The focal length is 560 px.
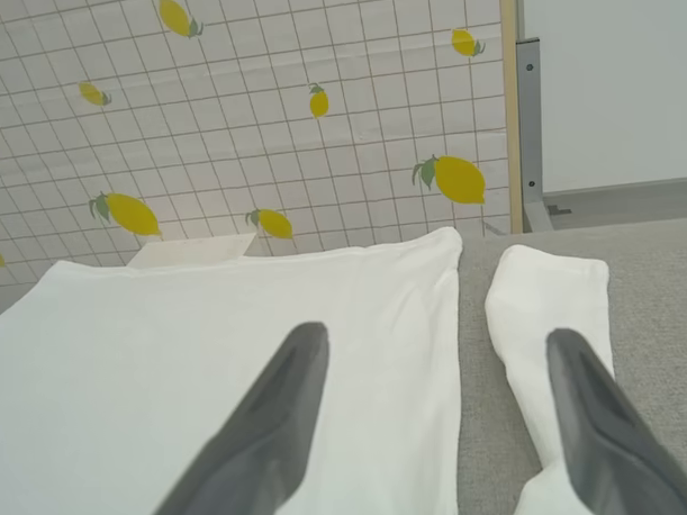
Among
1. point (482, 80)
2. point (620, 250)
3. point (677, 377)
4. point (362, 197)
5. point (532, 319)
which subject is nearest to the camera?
point (677, 377)

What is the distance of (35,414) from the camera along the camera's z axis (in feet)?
1.145

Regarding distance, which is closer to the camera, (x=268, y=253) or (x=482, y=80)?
(x=482, y=80)

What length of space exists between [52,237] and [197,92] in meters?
0.442

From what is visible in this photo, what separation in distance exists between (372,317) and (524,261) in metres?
0.108

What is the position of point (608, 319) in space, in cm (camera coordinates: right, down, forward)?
(15.5, 3.6, 30.5)

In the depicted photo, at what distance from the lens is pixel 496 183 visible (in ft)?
2.952

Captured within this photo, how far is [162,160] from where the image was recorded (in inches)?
39.16

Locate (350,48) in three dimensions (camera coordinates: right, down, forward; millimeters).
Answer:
(14, -306, 840)

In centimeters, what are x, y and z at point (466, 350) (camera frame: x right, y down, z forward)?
(7.1, 5.4, 31.2)

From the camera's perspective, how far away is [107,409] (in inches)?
13.26

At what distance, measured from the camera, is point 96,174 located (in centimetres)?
103.4

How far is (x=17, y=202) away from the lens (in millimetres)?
1098

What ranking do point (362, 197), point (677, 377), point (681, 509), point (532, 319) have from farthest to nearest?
point (362, 197), point (532, 319), point (677, 377), point (681, 509)

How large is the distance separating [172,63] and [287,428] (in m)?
0.915

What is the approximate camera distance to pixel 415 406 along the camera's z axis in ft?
0.918

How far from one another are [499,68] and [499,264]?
0.540 meters

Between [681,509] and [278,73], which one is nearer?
[681,509]

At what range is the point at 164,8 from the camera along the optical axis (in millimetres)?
863

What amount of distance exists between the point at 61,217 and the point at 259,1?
562 millimetres

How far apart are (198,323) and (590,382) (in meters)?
0.345

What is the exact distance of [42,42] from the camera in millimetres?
923

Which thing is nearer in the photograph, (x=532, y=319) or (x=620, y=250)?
(x=532, y=319)
